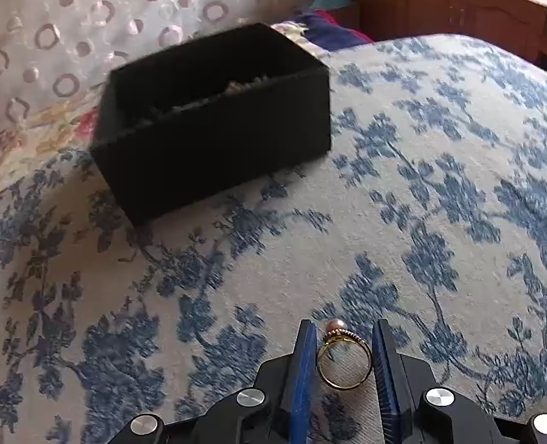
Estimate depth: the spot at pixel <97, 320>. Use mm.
About 156 millimeters.
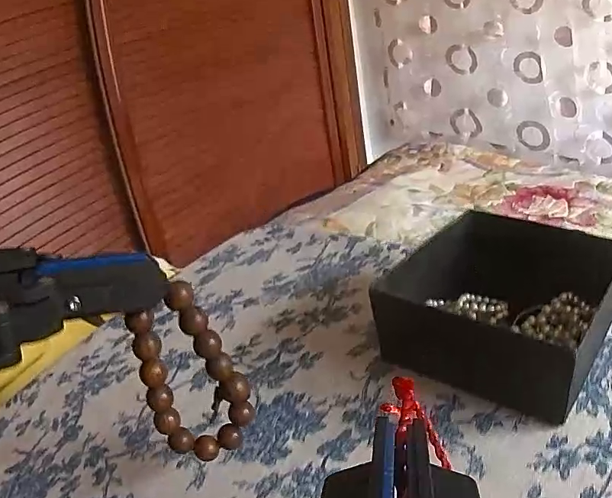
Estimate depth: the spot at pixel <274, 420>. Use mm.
About 273 millimeters.
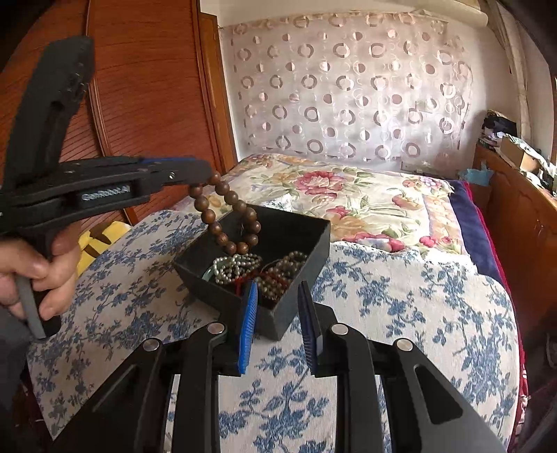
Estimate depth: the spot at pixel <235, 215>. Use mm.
About 280 millimeters.
